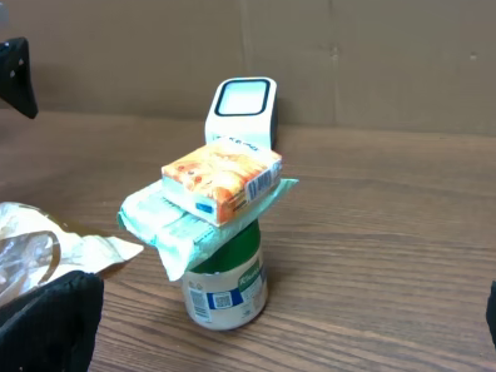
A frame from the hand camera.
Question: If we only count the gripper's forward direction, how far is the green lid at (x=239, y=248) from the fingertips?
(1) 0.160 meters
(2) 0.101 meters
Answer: 1

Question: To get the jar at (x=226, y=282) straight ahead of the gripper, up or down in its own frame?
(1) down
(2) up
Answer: 1

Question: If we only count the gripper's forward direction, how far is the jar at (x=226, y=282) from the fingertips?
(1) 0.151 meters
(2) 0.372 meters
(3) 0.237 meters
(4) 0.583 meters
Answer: 1

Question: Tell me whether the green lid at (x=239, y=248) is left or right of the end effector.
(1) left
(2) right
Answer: 1

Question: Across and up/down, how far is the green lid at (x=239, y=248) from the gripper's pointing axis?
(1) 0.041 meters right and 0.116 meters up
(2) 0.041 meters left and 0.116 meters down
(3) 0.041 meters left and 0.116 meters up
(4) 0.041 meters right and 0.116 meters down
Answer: 2

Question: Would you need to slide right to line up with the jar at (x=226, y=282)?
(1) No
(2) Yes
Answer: 1

